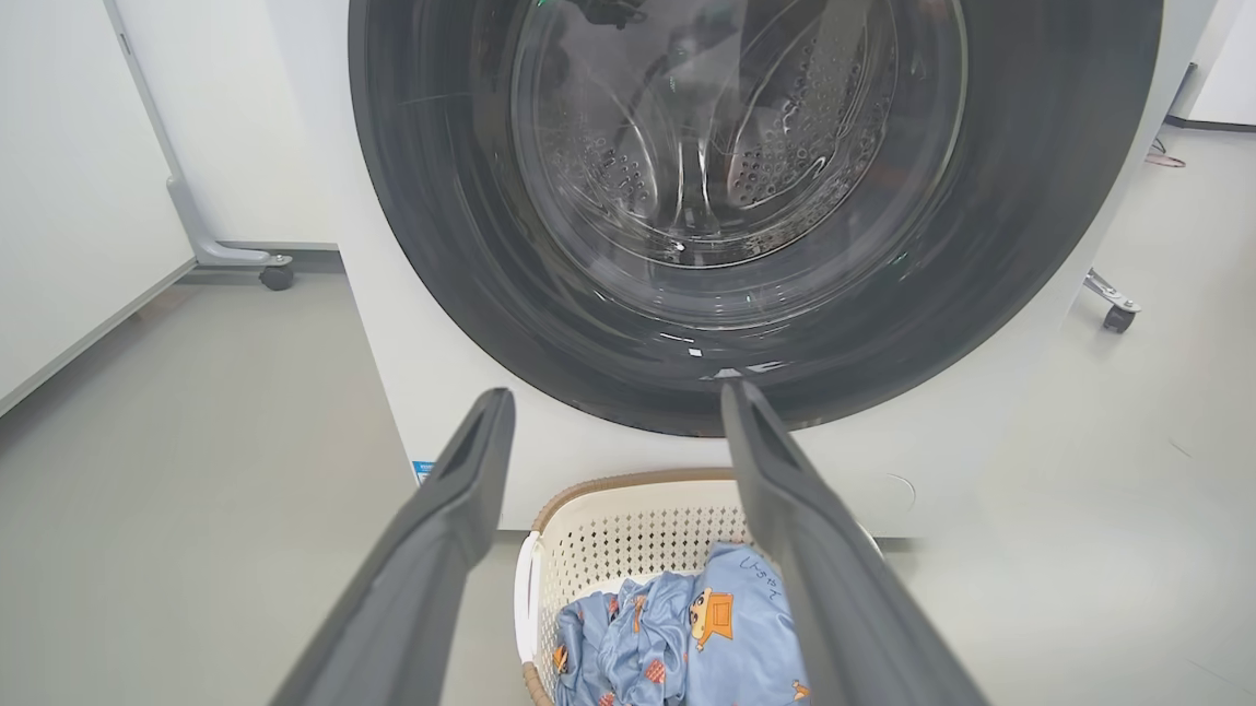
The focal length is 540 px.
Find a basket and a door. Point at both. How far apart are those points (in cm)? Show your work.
Basket: at (617, 531), depth ≈ 55.1 cm
Door: at (432, 191), depth ≈ 37.5 cm
Offset in the image plane ≈ 32.9 cm
Depth offset = 55.1 − 37.5 = 17.6 cm
Total distance = √(offset in the image plane² + depth offset²) = √(32.9² + 17.6²) = 37.3 cm
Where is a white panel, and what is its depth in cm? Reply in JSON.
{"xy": [15, 191], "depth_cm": 73.9}
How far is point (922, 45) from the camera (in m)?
0.34
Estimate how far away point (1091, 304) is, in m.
1.05
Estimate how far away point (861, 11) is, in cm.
33.7
